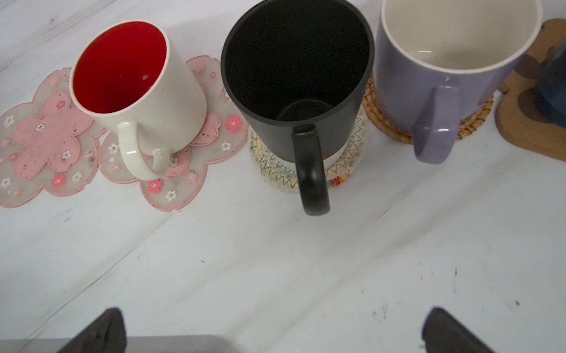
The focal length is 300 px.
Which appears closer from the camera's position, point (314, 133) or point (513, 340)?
point (314, 133)

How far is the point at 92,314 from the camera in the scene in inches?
9.93

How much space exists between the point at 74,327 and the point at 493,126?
37.4cm

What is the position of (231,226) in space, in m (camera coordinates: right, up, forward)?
(-0.044, -0.038, 0.257)

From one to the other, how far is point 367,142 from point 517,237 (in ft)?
0.39

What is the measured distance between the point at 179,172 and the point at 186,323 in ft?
0.39

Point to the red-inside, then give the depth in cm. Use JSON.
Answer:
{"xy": [134, 84], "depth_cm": 27.0}

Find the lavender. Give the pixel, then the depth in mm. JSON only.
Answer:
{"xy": [454, 33], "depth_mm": 236}

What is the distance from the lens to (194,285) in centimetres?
24.7

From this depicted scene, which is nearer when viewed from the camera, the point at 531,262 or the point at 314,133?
the point at 314,133

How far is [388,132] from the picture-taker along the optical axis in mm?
258

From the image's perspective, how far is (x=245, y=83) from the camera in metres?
0.20

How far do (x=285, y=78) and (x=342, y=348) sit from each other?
18.9 cm

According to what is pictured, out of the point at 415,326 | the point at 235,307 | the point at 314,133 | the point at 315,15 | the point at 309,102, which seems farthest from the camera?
the point at 309,102

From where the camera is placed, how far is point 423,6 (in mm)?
218

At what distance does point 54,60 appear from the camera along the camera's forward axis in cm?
35.5

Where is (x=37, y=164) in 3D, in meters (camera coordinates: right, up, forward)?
(-0.257, 0.012, 0.307)

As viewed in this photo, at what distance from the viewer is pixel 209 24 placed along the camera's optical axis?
13.12 inches

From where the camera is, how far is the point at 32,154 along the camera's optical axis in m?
0.31
